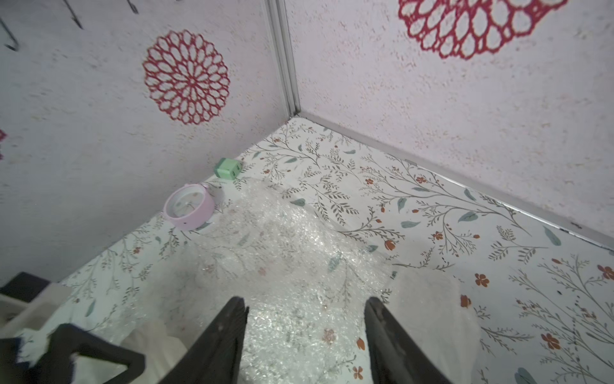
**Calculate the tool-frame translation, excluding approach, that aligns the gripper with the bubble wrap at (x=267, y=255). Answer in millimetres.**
63 mm to the left, 162 mm down

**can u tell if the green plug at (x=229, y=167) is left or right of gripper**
left

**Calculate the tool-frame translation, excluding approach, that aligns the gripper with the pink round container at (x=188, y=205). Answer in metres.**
0.231 m to the left, 0.130 m down

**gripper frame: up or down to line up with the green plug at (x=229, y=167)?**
down

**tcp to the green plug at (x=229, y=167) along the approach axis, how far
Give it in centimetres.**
37.9 cm

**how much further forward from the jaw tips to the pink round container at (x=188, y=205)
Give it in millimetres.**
299 mm

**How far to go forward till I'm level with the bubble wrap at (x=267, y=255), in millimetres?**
207 mm

